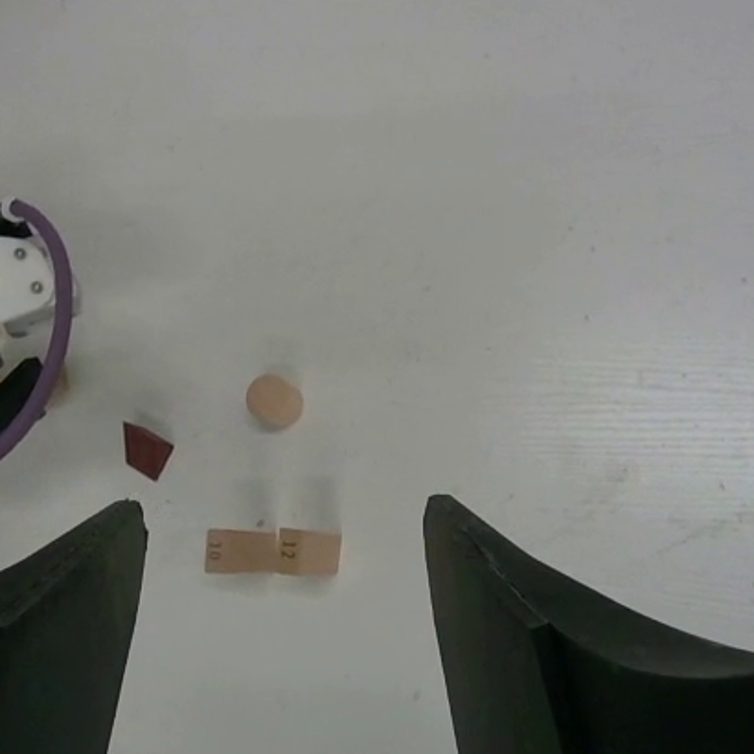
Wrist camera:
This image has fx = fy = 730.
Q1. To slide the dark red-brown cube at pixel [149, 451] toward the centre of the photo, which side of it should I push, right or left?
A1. Left

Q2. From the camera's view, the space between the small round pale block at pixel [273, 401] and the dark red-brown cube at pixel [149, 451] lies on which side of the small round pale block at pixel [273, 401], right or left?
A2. Left

